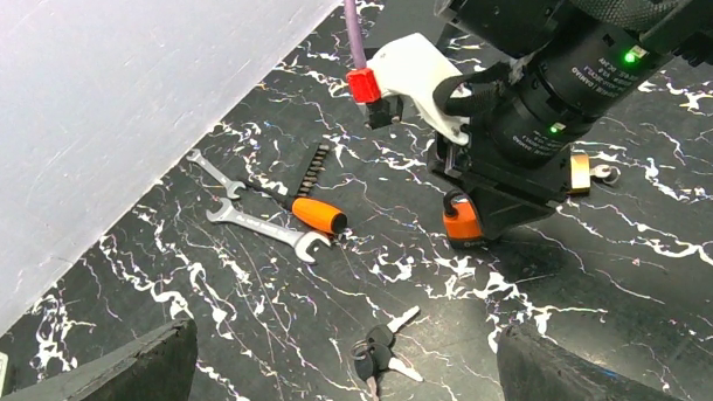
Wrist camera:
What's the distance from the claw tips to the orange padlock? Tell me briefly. I estimate 30.4 cm.
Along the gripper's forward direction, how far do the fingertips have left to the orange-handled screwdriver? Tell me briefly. Something like 28.9 cm.
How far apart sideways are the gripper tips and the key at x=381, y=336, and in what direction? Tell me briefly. Roughly 2.7 cm to the right.
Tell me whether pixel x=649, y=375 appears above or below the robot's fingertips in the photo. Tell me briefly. Pixel x=649, y=375 appears below the robot's fingertips in the photo.
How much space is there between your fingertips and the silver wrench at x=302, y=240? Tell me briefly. My estimate: 38.2 cm.
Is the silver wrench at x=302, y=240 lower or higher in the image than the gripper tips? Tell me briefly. In the image, the silver wrench at x=302, y=240 appears higher than the gripper tips.
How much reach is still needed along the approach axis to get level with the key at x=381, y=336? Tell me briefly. Something like 15.5 cm.
